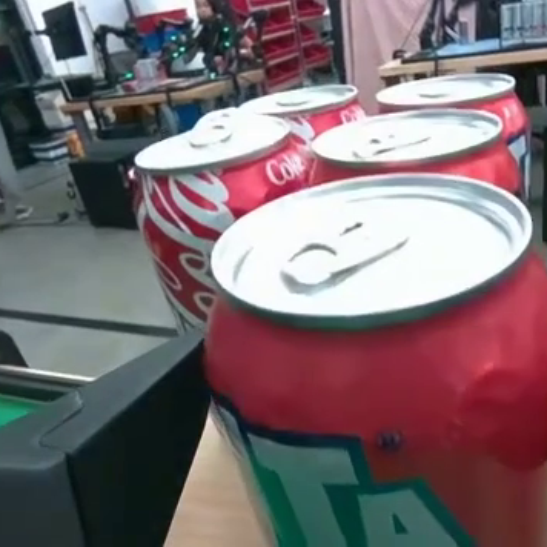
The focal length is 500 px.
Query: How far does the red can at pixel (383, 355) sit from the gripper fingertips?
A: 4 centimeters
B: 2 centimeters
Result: A
